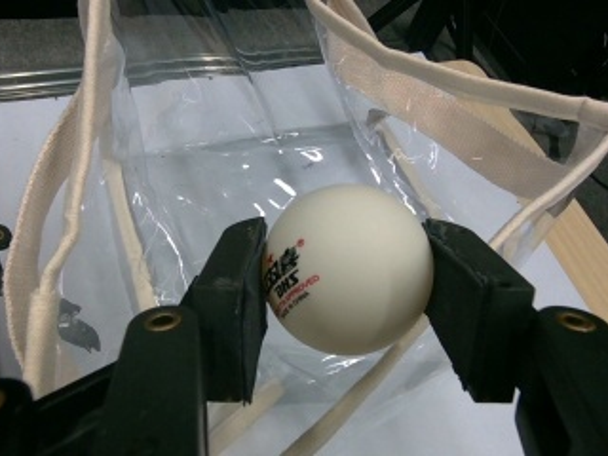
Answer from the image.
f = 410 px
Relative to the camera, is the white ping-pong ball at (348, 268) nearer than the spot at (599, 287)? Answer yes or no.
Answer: Yes
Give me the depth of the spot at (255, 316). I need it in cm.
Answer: 8.2 cm
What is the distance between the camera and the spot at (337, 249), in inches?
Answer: 3.3 in
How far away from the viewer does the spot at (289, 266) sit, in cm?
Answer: 8.7 cm
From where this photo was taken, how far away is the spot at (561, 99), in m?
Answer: 0.162 m
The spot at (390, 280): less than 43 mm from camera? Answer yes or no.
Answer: No
